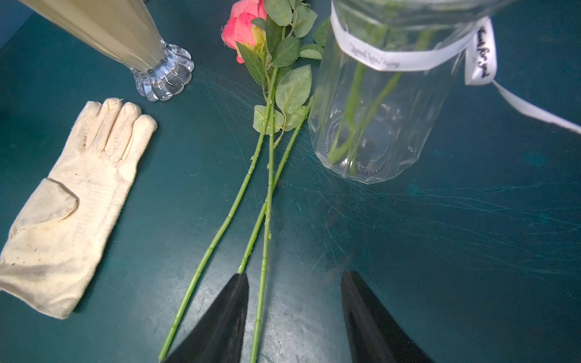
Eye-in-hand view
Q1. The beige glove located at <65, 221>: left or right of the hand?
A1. left

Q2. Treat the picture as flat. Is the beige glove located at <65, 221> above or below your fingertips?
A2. above

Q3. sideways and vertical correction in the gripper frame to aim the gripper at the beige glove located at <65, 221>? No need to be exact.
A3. left 29 cm, down 8 cm

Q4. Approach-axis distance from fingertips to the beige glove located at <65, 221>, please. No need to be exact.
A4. roughly 14 cm

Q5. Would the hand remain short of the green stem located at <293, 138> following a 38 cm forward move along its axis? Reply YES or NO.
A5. NO

